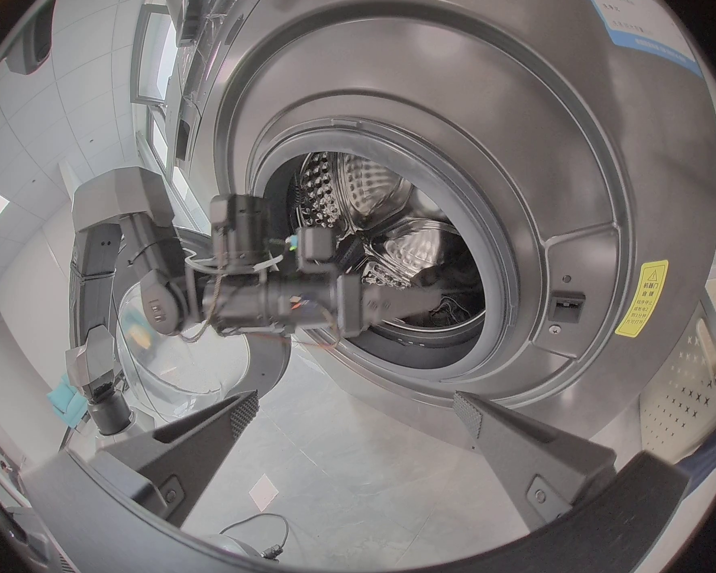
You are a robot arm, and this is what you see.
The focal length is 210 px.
Is the surface at (452, 129) less than 2 in from the camera? (Y/N) -> N
Is the surface at (536, 239) less than 1.9 in from the camera? (Y/N) -> N
Is the surface at (478, 360) less than 10 in from the camera? (Y/N) -> Y
Is the surface at (502, 346) less than 3 in from the camera? (Y/N) -> N
Is the surface at (292, 183) less than 7 in from the camera? (Y/N) -> N
